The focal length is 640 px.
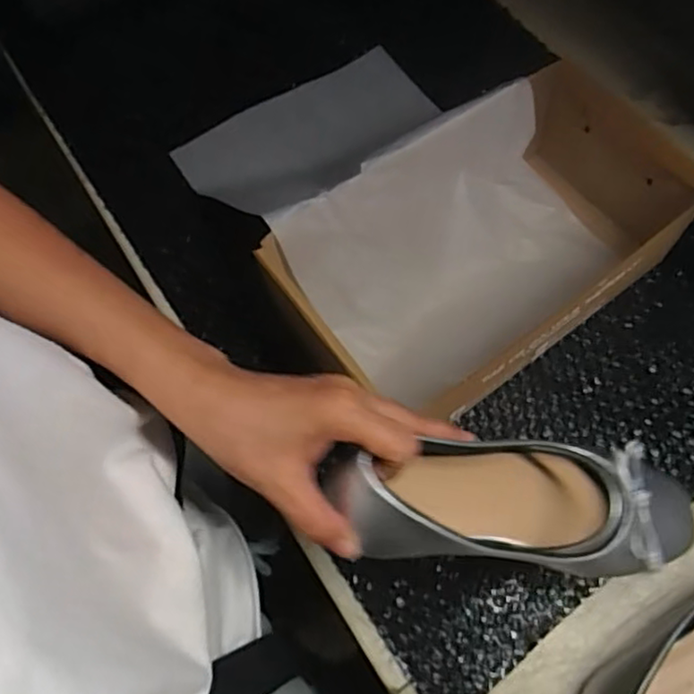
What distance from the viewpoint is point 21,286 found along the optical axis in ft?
1.068

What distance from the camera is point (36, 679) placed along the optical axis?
20.6cm

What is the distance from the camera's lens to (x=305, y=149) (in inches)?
24.70

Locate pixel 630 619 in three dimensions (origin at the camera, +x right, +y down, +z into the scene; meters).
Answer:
(0.208, 0.197, 0.459)

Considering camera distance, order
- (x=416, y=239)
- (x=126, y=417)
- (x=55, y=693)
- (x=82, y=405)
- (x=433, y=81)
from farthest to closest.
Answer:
(x=433, y=81) > (x=416, y=239) > (x=126, y=417) > (x=82, y=405) > (x=55, y=693)

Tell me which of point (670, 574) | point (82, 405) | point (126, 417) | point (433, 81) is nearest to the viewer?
point (82, 405)

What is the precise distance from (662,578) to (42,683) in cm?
42.1

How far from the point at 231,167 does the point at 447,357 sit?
27.9 cm

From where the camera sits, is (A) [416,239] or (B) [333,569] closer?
(B) [333,569]

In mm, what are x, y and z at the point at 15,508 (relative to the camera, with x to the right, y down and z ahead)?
(-116, 56, 241)

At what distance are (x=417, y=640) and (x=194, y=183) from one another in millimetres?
447

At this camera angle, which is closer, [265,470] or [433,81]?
[265,470]

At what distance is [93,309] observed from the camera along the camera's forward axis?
33.2 cm

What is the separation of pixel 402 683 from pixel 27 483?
0.315 meters

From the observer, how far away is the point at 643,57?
66.3 centimetres

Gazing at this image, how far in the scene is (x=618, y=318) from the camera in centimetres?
54.8

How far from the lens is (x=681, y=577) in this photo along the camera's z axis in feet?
1.518

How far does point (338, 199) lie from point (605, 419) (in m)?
0.281

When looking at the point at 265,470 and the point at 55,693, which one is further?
the point at 265,470

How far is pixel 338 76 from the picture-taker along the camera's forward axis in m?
0.679

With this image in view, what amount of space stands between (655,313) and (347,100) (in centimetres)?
37.2

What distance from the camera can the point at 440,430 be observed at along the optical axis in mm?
361

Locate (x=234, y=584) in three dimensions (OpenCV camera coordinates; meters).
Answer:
(-0.070, 0.151, 0.424)
